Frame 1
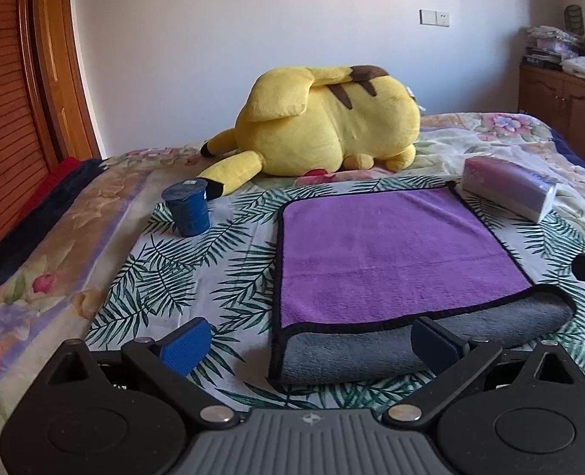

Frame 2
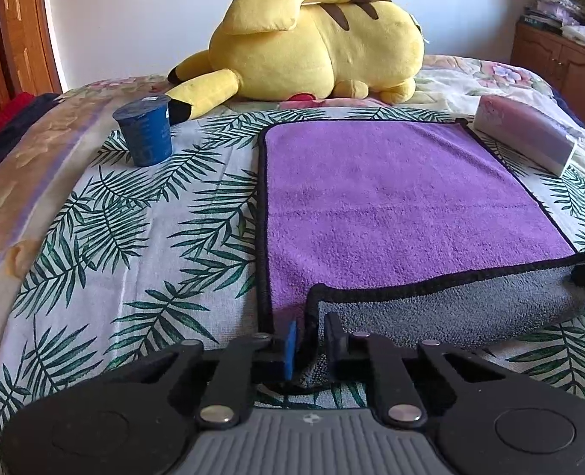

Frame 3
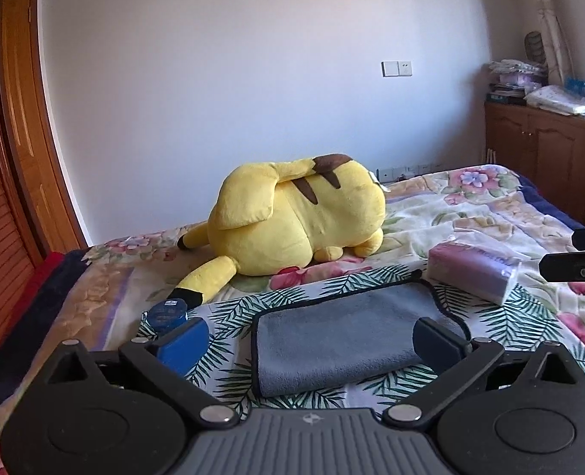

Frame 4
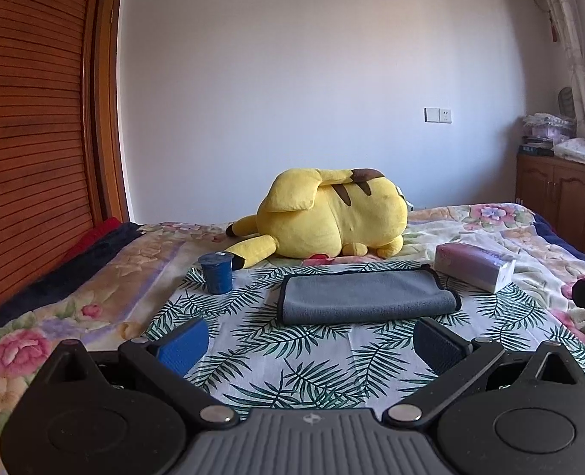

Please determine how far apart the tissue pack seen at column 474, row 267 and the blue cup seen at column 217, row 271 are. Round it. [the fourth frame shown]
19in

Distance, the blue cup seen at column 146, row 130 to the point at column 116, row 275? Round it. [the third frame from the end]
7in

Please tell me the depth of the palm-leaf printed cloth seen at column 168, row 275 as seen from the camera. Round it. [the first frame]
15in

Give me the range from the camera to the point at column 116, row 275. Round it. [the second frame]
8in

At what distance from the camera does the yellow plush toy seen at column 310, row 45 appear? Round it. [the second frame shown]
18in

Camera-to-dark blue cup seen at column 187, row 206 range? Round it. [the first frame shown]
16in

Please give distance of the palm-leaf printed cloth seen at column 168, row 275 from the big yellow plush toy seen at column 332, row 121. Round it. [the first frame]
16in

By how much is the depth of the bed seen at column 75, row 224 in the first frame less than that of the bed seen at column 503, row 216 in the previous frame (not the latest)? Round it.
9in

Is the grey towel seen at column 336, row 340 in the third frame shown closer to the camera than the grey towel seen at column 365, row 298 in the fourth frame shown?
Yes

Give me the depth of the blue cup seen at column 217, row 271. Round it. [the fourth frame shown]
22in

